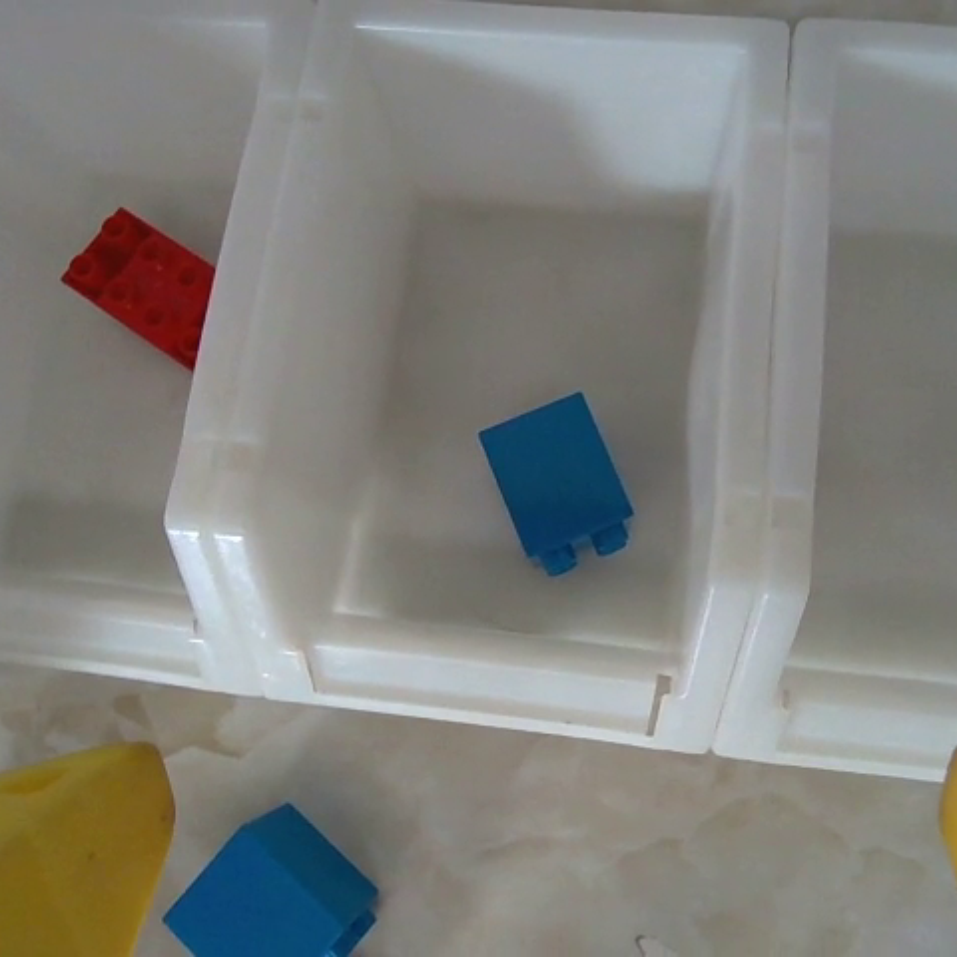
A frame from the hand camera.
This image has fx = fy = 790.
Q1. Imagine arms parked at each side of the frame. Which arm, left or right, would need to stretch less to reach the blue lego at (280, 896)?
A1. left

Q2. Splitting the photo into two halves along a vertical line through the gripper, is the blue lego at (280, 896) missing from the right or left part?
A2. right

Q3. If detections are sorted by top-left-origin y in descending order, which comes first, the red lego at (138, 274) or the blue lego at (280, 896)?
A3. the blue lego

